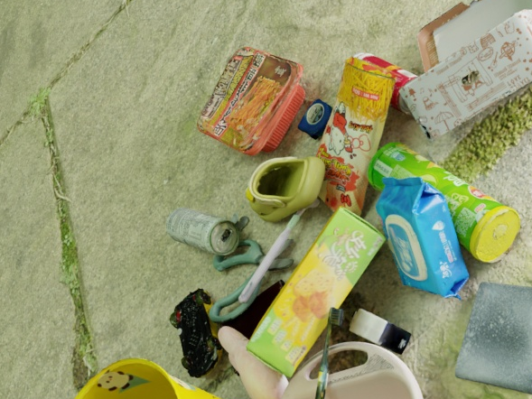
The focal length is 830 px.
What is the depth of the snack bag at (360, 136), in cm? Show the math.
Edges: (371, 64), (332, 210)
Actual size across the view ≈ 21.0 cm
Apparent size = √((371 - 332)² + (210 - 64)²) = 151 px
Depth = focal length × actual size / apparent size = 830 × 21.0 / 151 = 115.4 cm
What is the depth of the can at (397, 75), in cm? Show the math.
Edges: (354, 54), (407, 82)
Actual size across the view ≈ 8.5 cm
Apparent size = √((407 - 354)² + (82 - 54)²) = 60 px
Depth = focal length × actual size / apparent size = 830 × 8.5 / 60 = 117.6 cm
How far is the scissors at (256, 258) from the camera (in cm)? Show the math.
Edges: (209, 317), (292, 239)
Actual size across the view ≈ 17.0 cm
Apparent size = √((292 - 209)² + (317 - 239)²) = 114 px
Depth = focal length × actual size / apparent size = 830 × 17.0 / 114 = 123.8 cm
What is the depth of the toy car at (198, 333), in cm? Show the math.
Edges: (189, 293), (205, 375)
Actual size across the view ≈ 12.7 cm
Apparent size = √((205 - 189)² + (375 - 293)²) = 84 px
Depth = focal length × actual size / apparent size = 830 × 12.7 / 84 = 125.5 cm
